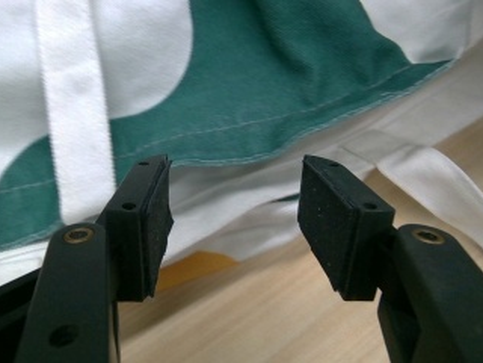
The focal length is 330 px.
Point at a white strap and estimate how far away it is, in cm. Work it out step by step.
Pixel: (420, 170)
Edge pixels: (456, 227), (482, 194)
Apparent size = √((482 − 456)² + (227 − 194)²) = 42 px
Physical size ≈ 2.0 cm
Distance from the camera = focal length × physical size ÷ apparent size = 330 × 2.0 ÷ 42 = 15.7 cm
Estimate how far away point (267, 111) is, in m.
0.173
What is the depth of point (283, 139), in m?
0.168
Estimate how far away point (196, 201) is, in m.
0.154
